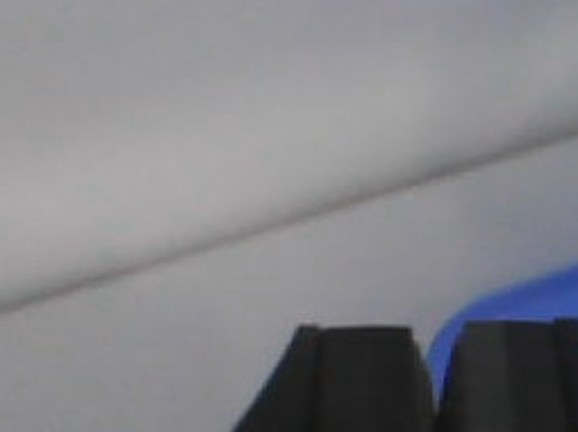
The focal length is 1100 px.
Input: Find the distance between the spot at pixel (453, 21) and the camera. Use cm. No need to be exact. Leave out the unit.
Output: 46
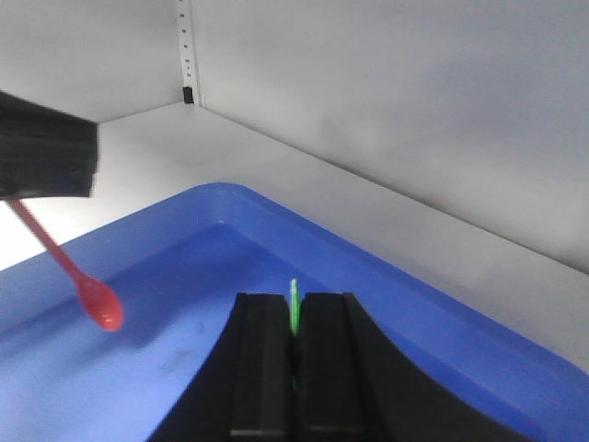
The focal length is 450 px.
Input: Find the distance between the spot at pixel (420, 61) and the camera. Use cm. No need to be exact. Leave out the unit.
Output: 38
